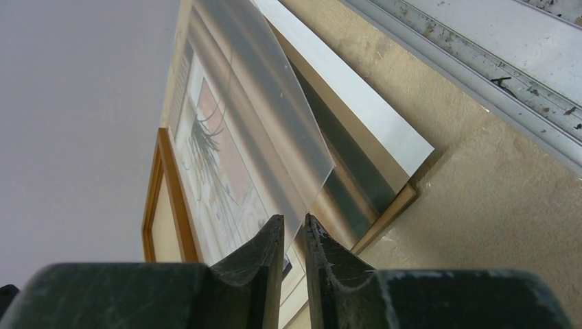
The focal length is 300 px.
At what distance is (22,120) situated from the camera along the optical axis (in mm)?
522

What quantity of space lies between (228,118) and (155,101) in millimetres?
376

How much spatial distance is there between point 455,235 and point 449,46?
0.093 metres

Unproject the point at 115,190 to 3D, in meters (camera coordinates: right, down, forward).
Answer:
(-0.441, 0.052, 0.719)

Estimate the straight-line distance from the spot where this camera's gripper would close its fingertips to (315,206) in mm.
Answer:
42

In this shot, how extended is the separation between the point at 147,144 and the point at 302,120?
1.888ft

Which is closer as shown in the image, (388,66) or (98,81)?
(388,66)

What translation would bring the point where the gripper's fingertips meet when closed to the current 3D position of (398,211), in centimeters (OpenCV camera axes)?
(4.9, -0.6, -1.0)

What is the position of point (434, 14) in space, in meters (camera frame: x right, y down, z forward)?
(0.071, -0.079, 0.151)

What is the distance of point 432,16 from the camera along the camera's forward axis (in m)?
0.153

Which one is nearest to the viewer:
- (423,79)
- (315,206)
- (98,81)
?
(423,79)

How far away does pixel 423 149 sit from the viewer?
0.127 metres

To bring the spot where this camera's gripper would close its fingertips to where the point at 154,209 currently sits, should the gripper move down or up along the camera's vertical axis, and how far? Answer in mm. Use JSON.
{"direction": "down", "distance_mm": 66}

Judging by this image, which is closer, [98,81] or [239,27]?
[239,27]

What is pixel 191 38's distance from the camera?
1.353 ft

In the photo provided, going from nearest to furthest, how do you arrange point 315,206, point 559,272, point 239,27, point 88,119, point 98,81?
point 559,272 → point 315,206 → point 239,27 → point 98,81 → point 88,119

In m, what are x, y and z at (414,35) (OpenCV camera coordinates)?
(0.064, -0.072, 0.159)

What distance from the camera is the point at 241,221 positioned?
0.916 ft

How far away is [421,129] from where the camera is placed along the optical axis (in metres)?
0.132

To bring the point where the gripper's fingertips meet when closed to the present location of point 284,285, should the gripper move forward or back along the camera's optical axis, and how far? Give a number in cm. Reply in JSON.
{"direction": "forward", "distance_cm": 6.9}

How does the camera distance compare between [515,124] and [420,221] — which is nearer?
[515,124]

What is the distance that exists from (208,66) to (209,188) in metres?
0.145

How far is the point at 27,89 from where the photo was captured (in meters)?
0.490

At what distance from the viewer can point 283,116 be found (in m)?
0.219

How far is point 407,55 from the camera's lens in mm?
138

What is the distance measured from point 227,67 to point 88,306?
304 mm

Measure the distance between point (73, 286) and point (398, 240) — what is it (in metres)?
0.134
